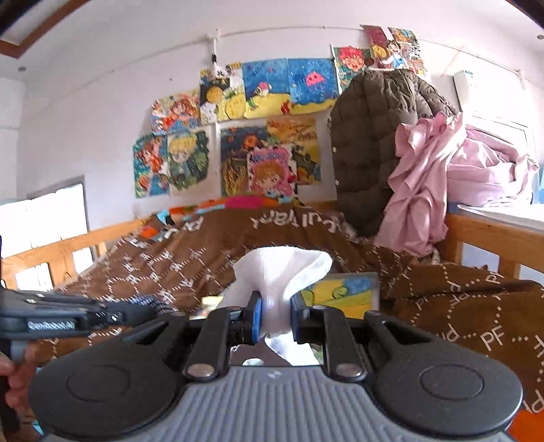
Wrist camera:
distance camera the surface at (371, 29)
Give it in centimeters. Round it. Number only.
109
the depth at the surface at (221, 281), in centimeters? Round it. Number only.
68
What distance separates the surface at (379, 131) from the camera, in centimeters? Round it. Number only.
76
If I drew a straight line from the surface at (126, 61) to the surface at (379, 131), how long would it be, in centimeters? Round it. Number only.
171
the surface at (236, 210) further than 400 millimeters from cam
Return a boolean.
true
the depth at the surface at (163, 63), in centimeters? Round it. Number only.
121
